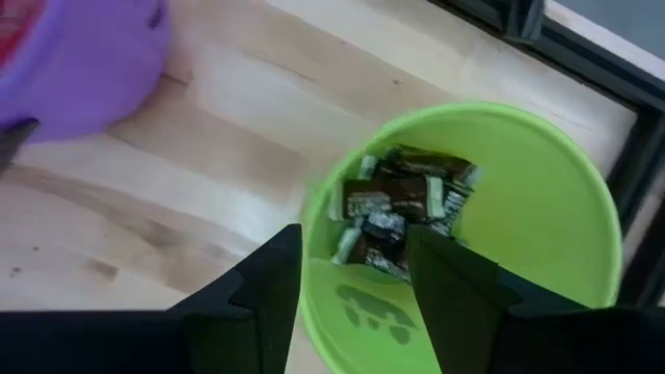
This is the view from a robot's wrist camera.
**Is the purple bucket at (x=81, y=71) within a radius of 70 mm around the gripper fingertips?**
Nope.

